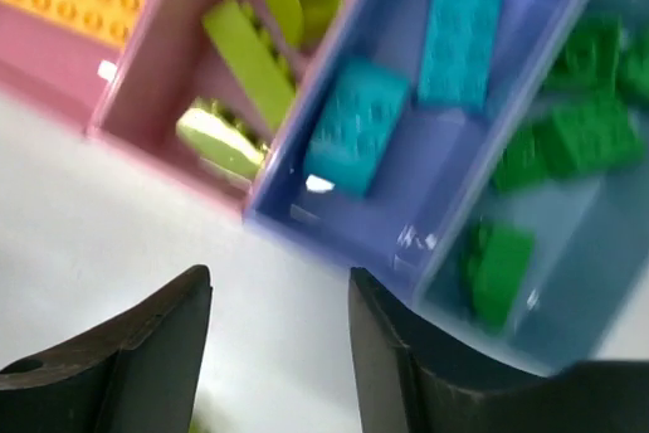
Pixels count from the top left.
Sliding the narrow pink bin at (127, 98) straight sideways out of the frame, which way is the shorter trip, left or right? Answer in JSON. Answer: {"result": "left"}
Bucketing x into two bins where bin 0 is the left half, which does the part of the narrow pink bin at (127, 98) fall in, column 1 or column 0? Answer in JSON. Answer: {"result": "column 0"}
